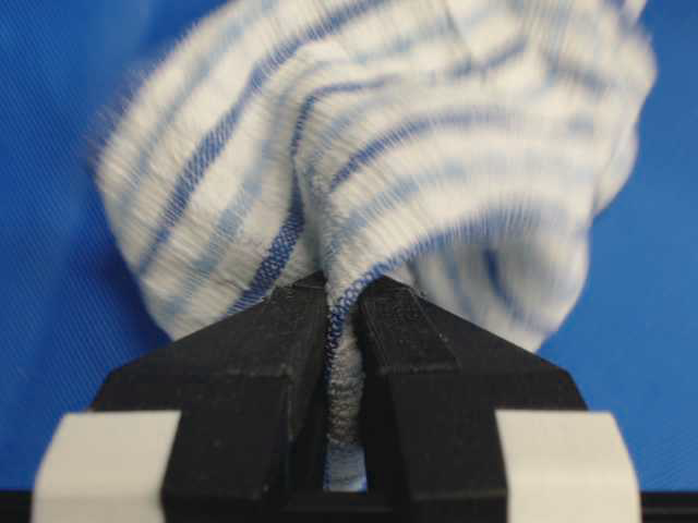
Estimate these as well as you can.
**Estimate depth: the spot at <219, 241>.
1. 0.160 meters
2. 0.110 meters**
1

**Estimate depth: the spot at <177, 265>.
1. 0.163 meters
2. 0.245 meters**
1

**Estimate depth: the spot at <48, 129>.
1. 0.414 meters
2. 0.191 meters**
2

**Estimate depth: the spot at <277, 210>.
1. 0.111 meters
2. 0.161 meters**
2

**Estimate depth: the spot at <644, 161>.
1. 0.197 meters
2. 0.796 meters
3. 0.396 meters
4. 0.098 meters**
1

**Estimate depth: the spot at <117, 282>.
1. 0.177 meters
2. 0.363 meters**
1

